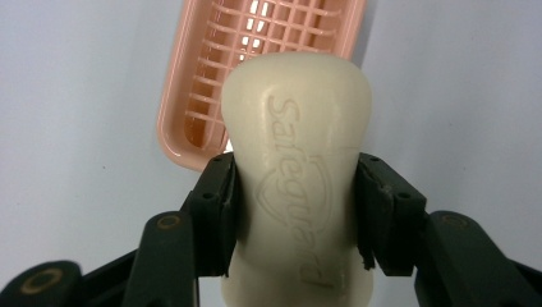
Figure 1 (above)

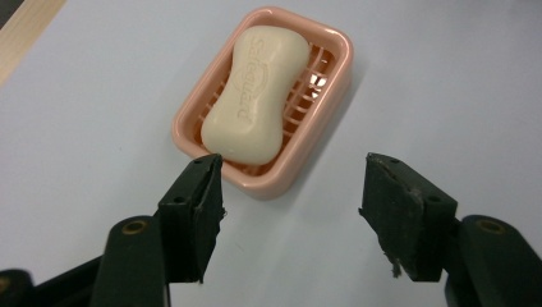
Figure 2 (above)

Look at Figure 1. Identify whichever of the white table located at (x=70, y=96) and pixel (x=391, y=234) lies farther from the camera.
The white table located at (x=70, y=96).
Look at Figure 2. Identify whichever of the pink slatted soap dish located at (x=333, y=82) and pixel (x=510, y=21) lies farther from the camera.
Pixel (x=510, y=21).
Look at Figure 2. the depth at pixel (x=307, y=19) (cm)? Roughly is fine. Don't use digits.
Eighteen centimetres.
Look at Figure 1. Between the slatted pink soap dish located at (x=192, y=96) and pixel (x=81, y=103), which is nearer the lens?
The slatted pink soap dish located at (x=192, y=96).
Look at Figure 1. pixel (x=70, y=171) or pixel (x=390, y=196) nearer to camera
Pixel (x=390, y=196).
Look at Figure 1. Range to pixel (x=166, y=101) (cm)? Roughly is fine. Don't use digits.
Fourteen centimetres.
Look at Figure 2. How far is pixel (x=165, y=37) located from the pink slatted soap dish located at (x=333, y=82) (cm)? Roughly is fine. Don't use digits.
Sixteen centimetres.
